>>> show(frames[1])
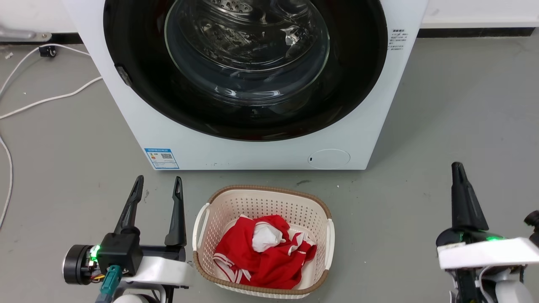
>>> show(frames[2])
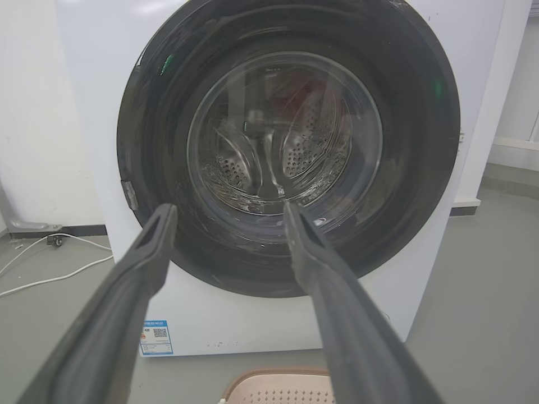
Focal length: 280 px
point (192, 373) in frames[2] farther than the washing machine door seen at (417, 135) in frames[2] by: 195 millimeters
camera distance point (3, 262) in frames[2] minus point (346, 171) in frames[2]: 410 millimeters
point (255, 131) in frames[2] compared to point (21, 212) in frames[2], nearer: point (255, 131) in frames[2]
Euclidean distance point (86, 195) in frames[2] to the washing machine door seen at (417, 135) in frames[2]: 1124 millimeters
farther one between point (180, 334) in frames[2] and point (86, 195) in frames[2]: point (86, 195) in frames[2]
